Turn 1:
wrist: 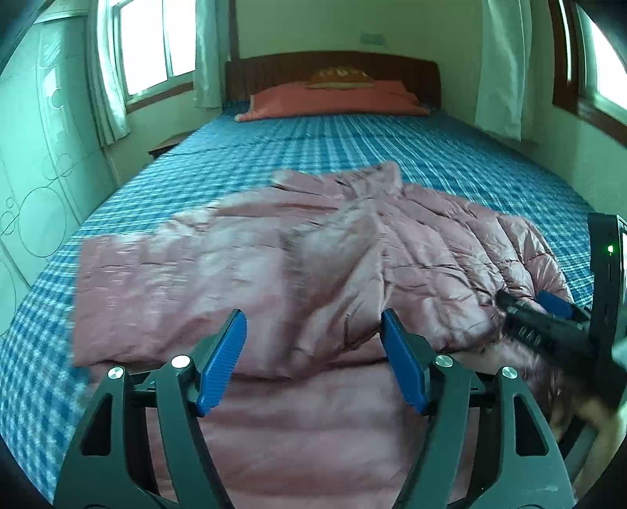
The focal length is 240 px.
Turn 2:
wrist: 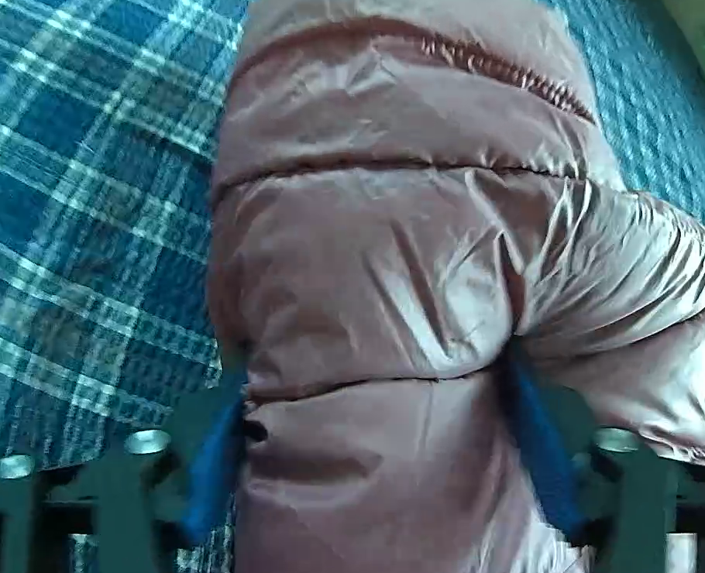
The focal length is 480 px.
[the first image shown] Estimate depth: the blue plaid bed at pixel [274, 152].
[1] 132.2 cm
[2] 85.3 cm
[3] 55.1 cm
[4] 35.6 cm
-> [3] 55.1 cm
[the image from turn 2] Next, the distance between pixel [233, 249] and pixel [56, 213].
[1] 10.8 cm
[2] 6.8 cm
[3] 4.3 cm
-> [2] 6.8 cm
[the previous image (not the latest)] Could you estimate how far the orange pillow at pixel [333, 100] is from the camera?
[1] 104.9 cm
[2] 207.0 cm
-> [1] 104.9 cm
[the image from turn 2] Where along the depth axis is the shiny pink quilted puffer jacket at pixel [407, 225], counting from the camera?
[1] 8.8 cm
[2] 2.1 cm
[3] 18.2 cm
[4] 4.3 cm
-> [1] 8.8 cm
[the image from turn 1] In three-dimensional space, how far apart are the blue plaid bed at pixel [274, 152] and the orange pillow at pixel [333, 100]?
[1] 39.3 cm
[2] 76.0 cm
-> [2] 76.0 cm
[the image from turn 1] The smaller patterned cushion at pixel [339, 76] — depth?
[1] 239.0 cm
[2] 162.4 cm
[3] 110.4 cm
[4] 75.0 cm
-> [3] 110.4 cm
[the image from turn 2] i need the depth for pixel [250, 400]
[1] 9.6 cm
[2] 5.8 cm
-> [1] 9.6 cm
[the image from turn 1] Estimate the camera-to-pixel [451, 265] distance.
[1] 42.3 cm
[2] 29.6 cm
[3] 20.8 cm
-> [3] 20.8 cm
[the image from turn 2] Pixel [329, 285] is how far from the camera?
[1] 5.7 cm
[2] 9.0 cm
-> [2] 9.0 cm
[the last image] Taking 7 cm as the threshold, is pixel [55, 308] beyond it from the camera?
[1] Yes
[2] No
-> [1] Yes
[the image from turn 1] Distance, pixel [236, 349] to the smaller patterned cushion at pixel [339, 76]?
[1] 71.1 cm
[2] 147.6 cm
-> [2] 147.6 cm
